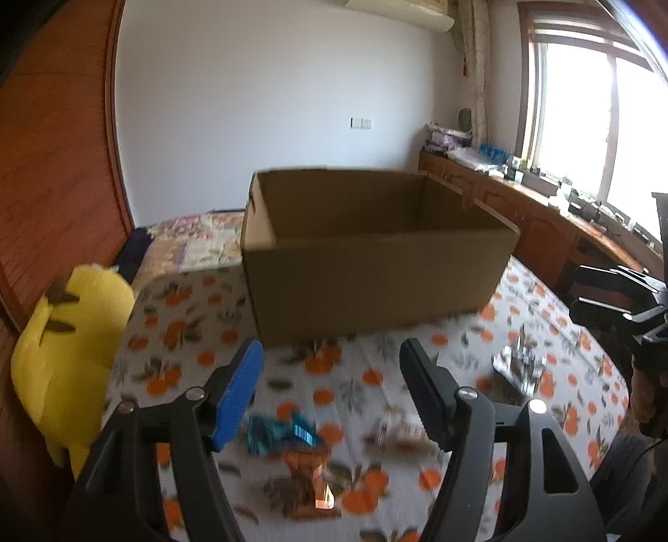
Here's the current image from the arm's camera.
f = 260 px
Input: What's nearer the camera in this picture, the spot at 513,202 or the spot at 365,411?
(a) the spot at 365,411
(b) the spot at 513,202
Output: a
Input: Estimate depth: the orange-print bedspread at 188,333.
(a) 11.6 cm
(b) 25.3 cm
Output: b
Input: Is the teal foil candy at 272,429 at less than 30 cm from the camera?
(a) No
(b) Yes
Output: b
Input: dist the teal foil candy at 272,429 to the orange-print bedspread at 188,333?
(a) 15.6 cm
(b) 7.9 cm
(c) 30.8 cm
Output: a
